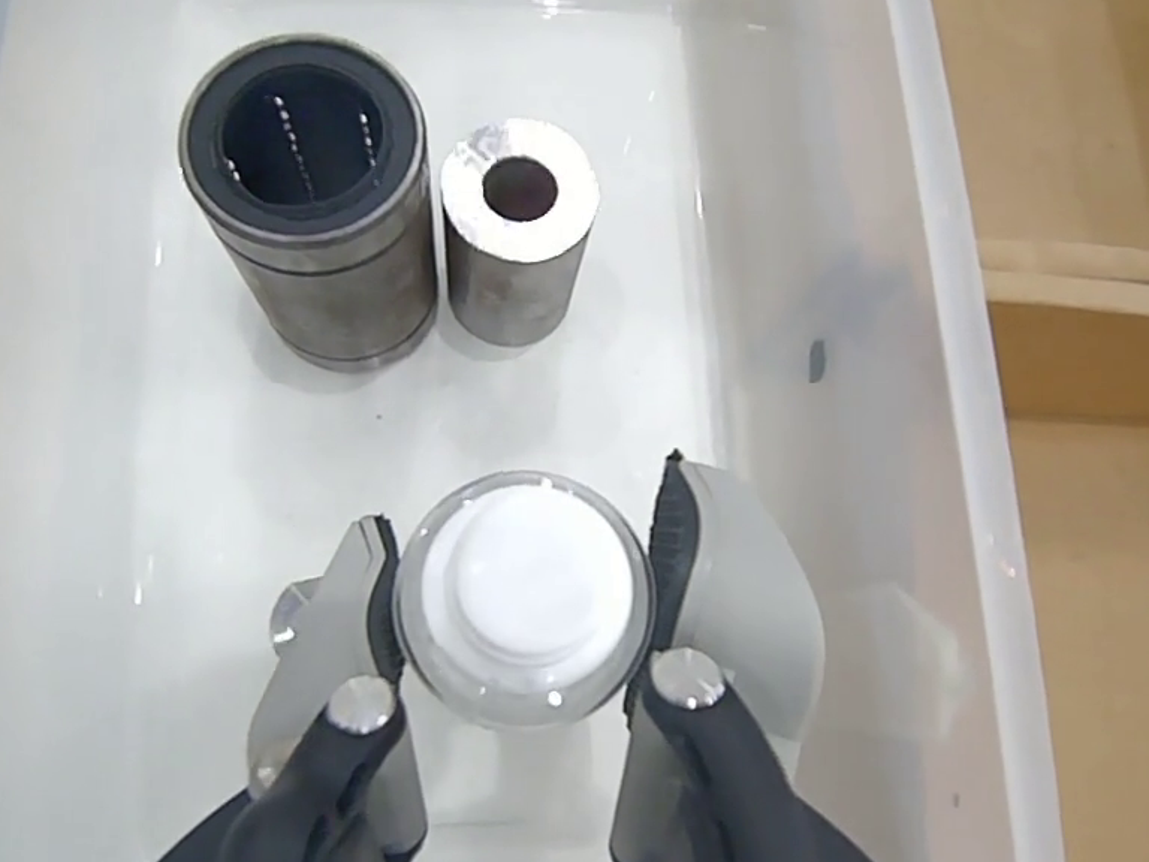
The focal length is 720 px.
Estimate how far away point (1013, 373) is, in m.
0.196
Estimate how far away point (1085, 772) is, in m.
0.211
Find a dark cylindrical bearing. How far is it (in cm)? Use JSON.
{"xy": [305, 141], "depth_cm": 17.3}
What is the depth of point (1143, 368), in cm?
19.0
